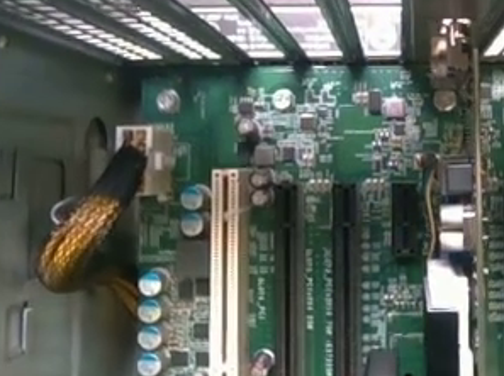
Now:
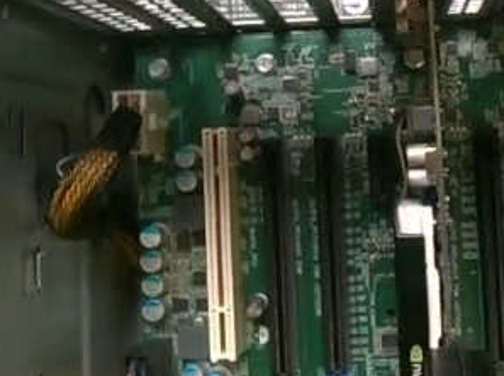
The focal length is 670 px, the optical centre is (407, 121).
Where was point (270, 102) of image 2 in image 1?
[286, 141]
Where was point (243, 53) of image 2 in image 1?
[260, 87]
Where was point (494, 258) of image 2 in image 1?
out of view
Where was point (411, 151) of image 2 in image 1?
[447, 212]
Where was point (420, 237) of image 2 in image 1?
[453, 313]
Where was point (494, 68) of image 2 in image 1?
out of view
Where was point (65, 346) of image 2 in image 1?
out of view
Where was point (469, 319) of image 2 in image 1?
out of view
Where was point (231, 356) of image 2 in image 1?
out of view
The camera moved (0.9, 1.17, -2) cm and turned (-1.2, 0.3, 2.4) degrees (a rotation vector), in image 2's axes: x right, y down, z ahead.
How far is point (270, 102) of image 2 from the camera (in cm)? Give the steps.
Match in image 1: (286, 141)
Lens distortion: small
Corrected for the turn = (286, 141) rotated by (1.2, -0.3, -2.4) degrees = (283, 132)
Disparity in y = 132 − 102 = 30 px
Pixels from centre = 132 − 121 = 11 px
Depth = (focal length × move down − pixels from centre × move ahead) / disparity = (670 × 1.17 − 11 × (-2)) / 30 = (783.9 − (-22)) / 30 = 805.9 / 30 = 26.9 cm
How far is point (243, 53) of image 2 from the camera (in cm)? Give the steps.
Match in image 1: (260, 87)
Lens distortion: small
Corrected for the turn = (260, 87) rotated by (1.2, -0.3, -2.4) degrees = (255, 79)
Disparity in y = 79 − 53 = 26 px
Pixels from centre = 79 − 121 = -42 px
Depth = (focal length × move down − pixels from centre × move ahead) / disparity = (670 × 1.17 − (-42) × (-2)) / 26 = (783.9 − 84) / 26 = 699.9 / 26 = 26.9 cm
